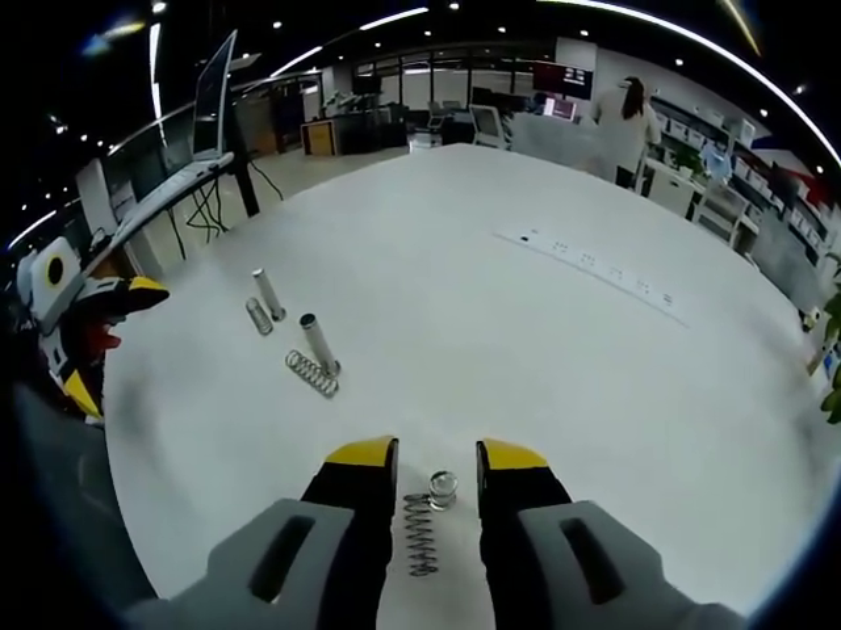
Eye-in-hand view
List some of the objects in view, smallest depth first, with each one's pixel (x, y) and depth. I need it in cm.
- metal spring: [418, 547]; 12.1 cm
- metal cylindrical pin: [316, 339]; 17.7 cm
- metal spring: [308, 369]; 20.9 cm
- metal cylindrical pin: [267, 292]; 22.7 cm
- metal spring: [256, 313]; 24.6 cm
- white ruler strip: [531, 239]; 35.4 cm
- office chair: [489, 130]; 203.6 cm
- computer monitor: [563, 109]; 205.7 cm

